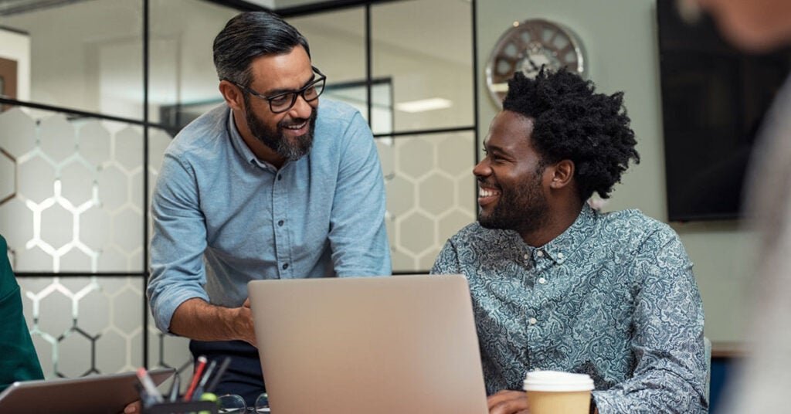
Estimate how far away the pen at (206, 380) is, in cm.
108.9
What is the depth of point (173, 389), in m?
1.080
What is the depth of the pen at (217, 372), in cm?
112.4
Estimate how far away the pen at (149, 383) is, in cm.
104.3
